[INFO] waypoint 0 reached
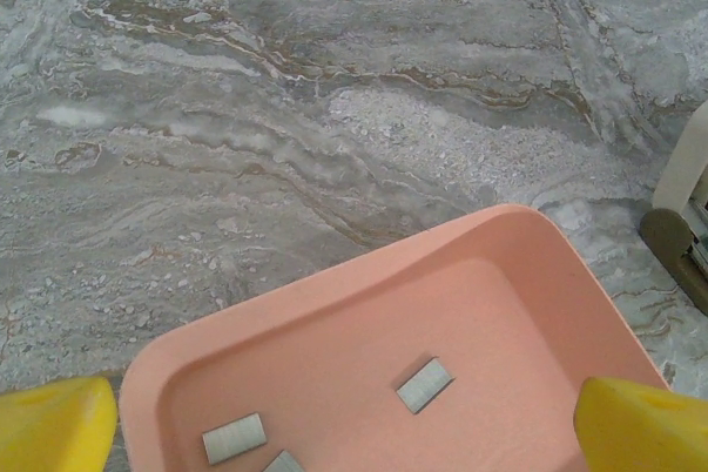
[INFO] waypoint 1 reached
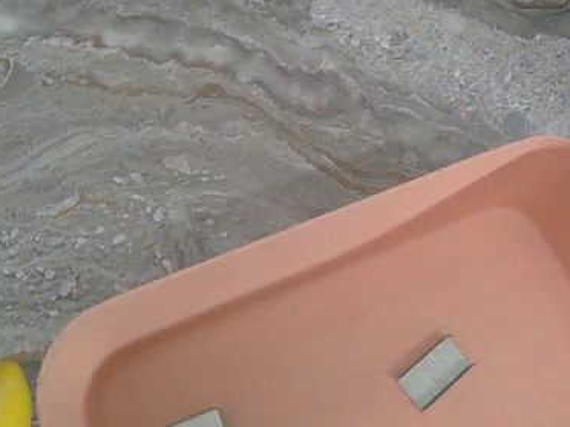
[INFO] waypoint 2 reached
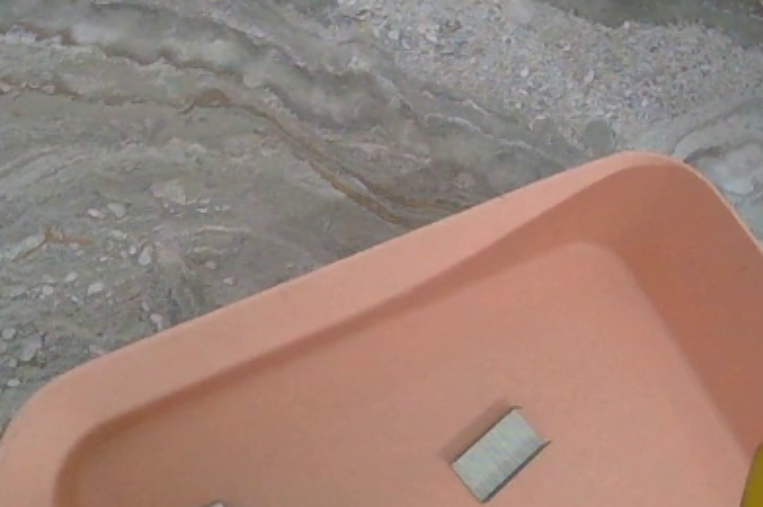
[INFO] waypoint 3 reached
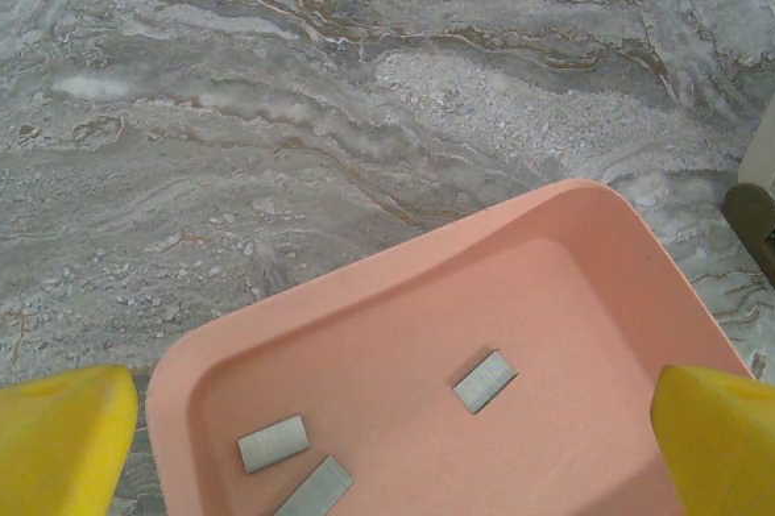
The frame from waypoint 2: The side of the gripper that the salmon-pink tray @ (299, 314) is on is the left.
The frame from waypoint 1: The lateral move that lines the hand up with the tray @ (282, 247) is 13mm left.
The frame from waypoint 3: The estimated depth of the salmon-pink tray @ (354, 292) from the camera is 194mm.
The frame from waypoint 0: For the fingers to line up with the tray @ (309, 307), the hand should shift 15mm left.
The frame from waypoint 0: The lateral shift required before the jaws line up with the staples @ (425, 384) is 36mm right.
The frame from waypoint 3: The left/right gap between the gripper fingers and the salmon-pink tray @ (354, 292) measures 14mm left.
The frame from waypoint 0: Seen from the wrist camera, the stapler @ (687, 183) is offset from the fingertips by 165mm right.
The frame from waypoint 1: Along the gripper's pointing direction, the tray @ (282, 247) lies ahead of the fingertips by 77mm.
